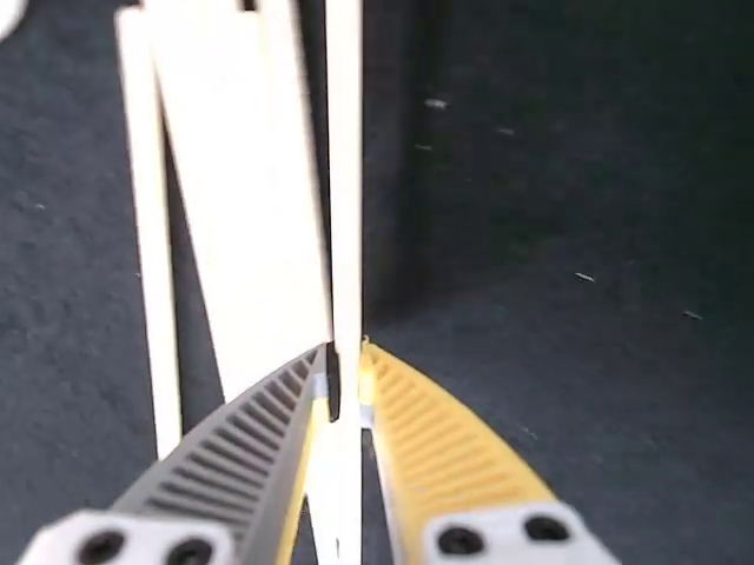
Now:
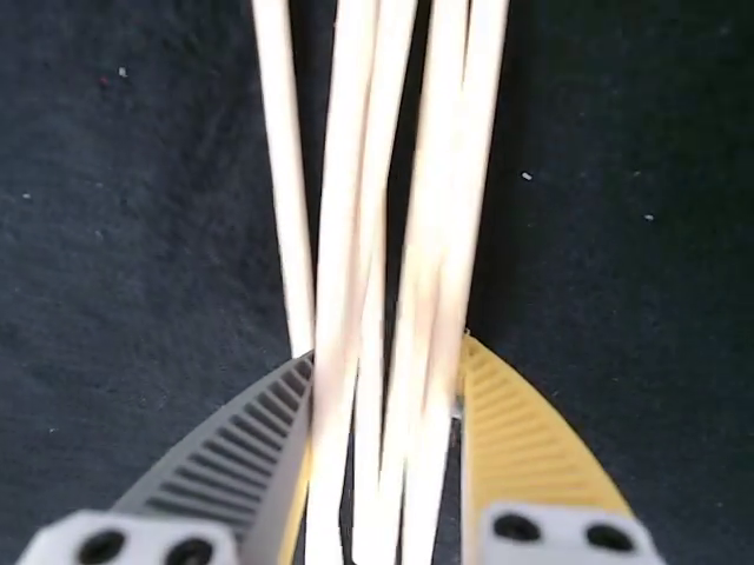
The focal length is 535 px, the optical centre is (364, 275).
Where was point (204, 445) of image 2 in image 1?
on the gripper
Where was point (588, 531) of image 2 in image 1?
on the gripper
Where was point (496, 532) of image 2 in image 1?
on the gripper
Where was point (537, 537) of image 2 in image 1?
on the gripper
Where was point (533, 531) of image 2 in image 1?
on the gripper
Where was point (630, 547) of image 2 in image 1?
on the gripper
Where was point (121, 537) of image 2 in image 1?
on the gripper
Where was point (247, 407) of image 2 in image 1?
on the gripper
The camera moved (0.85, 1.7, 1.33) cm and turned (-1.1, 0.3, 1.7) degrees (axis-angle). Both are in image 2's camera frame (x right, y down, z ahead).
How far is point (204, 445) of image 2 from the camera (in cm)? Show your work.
In image 1: it moves with the camera, so can't triangulate
Depth ≈ 9.1 cm
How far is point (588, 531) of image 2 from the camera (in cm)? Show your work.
In image 1: it moves with the camera, so can't triangulate
Depth ≈ 7.2 cm
